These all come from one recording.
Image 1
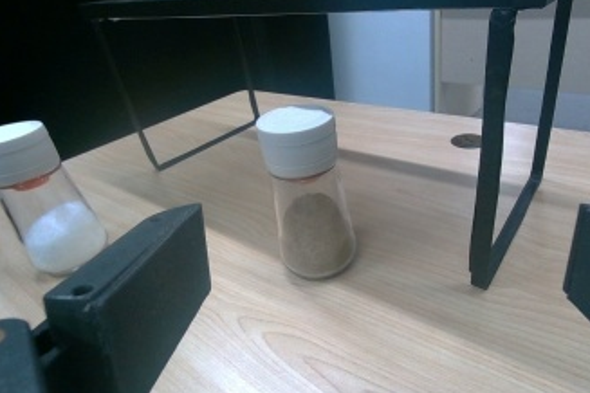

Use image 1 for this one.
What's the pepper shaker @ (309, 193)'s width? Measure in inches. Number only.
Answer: 2.4
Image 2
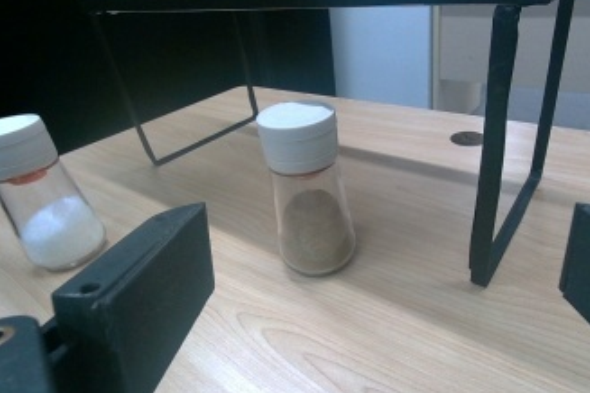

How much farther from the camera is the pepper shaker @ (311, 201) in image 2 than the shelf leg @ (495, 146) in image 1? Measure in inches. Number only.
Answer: 3.0
